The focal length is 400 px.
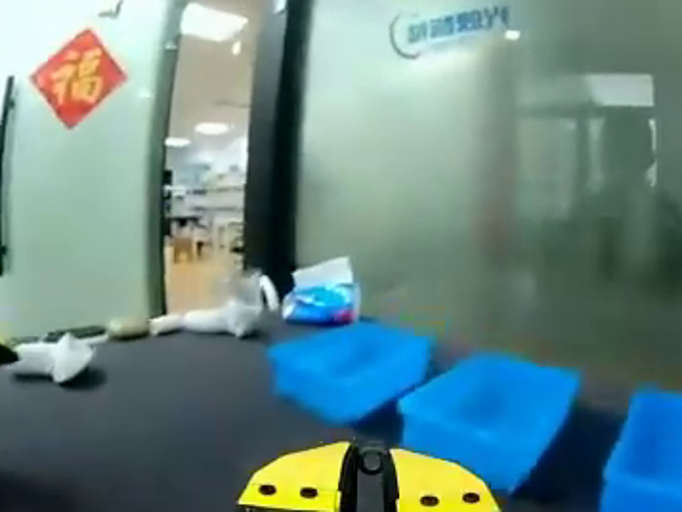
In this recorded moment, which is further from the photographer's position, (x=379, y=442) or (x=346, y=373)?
(x=346, y=373)

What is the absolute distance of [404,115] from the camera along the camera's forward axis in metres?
0.678

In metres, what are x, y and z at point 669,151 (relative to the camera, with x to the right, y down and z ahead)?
(0.405, -0.132, 0.368)

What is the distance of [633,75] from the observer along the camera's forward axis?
0.387 metres

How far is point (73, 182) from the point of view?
1383 millimetres

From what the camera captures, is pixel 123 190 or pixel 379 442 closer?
pixel 379 442

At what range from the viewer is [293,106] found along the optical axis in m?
0.897

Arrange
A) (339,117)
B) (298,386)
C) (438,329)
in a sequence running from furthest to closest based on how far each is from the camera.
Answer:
(339,117), (438,329), (298,386)

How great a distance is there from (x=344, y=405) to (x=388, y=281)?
38.4cm

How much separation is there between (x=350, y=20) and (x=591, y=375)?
79.9 centimetres

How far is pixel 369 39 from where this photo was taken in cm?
72.2

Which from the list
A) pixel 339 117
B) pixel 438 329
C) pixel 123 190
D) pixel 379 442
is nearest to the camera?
pixel 379 442

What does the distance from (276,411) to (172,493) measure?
16.0 centimetres

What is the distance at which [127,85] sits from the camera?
4.761 feet

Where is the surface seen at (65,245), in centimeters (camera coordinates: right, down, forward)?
(-114.4, -4.4, 139.5)

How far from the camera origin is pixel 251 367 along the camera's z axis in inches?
19.87

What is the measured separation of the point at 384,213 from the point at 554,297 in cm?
33.8

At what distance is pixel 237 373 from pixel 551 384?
36.6 centimetres

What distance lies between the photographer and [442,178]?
631 millimetres

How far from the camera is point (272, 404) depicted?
1.348 feet

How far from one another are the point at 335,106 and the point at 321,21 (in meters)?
0.230

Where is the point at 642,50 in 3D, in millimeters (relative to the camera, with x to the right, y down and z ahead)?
(389, -274, 369)

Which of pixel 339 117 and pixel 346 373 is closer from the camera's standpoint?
pixel 346 373
